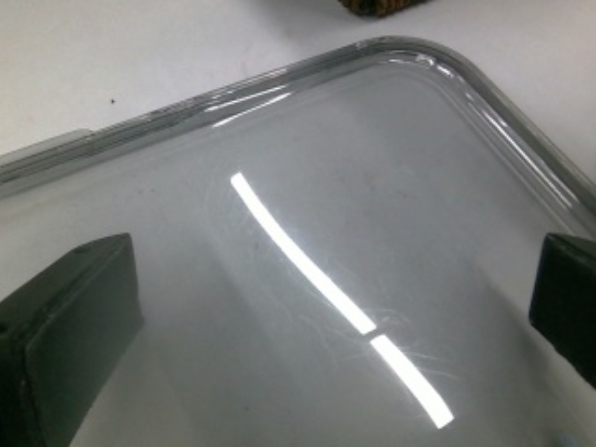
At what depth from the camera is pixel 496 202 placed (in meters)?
0.12

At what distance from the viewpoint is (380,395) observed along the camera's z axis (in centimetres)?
9.4

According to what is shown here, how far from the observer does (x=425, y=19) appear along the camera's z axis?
0.16 m

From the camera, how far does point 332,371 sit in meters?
0.10

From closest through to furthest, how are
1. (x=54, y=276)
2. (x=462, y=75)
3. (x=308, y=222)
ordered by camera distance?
1. (x=54, y=276)
2. (x=308, y=222)
3. (x=462, y=75)

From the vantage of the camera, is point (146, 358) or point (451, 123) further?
point (451, 123)

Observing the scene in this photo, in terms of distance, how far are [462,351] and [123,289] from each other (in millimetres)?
79

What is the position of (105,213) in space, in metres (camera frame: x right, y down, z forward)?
(-0.056, -0.003, 0.118)

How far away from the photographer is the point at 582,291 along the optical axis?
72 mm

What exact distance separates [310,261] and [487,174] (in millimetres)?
61

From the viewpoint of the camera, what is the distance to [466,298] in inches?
4.11

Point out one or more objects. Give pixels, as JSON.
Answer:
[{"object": "clear lid", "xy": [276, 168]}]

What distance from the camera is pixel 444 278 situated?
10.7 cm

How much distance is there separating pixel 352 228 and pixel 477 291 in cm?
3.7

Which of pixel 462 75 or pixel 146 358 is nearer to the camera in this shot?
pixel 146 358

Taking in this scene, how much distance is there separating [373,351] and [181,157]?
0.08 m

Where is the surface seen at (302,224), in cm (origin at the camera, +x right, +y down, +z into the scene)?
(0.1, 0.0, 11.5)

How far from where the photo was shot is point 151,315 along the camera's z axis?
0.10m
